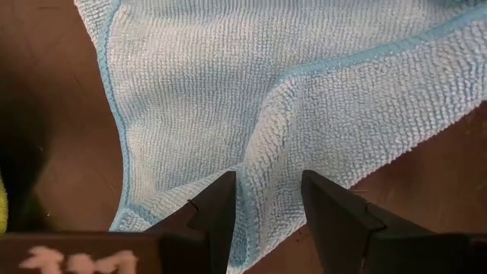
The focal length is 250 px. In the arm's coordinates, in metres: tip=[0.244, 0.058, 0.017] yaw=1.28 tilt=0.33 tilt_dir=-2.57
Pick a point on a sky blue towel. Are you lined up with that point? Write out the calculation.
Sky blue towel: pixel (266, 163)
Where the gripper would land: (269, 178)
Offset right in the picture ≈ -0.002 m
Offset up in the picture ≈ 0.006 m
Picture right, in the arm's axes = (cos(yaw), sin(yaw)) = (cos(1.28), sin(1.28)) = (0.287, 0.958)
Picture up, in the arm's axes = (-sin(yaw), cos(yaw)) = (-0.958, 0.287)
Move = offset right × picture right + offset up × picture up = -0.002 × (0.287, 0.958) + 0.006 × (-0.958, 0.287) = (-0.006, 0.000) m
Target = tip + move = (0.244, 0.058) + (-0.006, 0.000) = (0.238, 0.058) m
Distance to move = √((-0.006)² + 0.000²) = 0.006 m
Lined up (within 0.02 m)? 0.006 < 0.02, so yes
